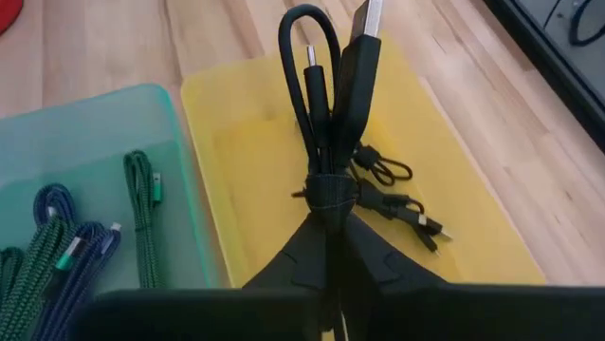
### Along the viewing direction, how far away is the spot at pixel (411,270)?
The camera is separated from the spot at pixel (411,270) by 0.064m.

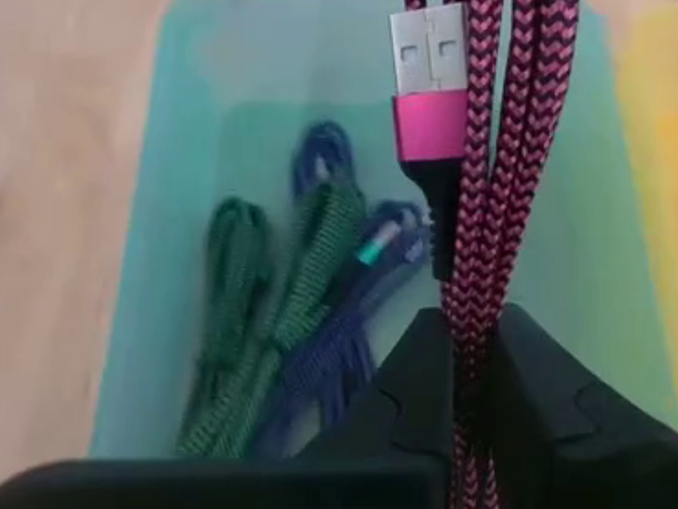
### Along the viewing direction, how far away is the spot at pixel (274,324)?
The camera is separated from the spot at pixel (274,324) by 0.231m.

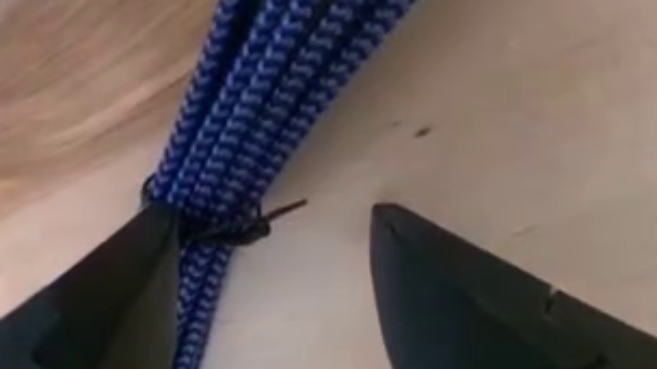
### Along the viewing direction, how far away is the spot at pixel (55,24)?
The camera is separated from the spot at pixel (55,24) by 0.112m.

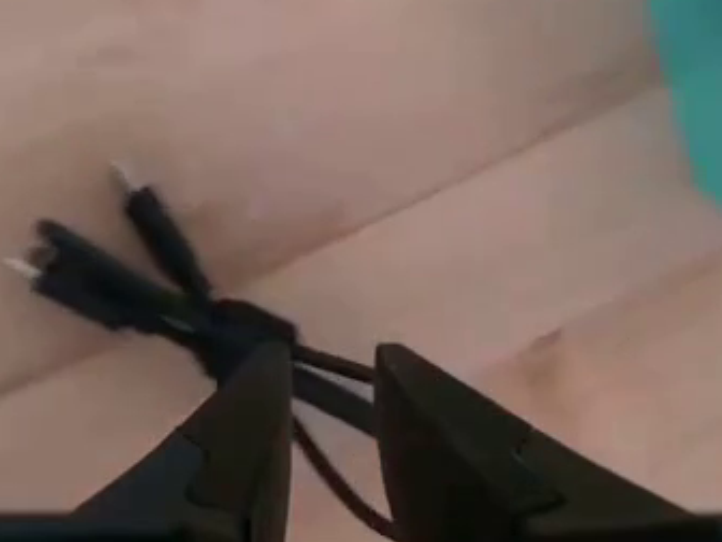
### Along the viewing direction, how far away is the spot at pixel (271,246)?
The camera is separated from the spot at pixel (271,246) by 0.160m.

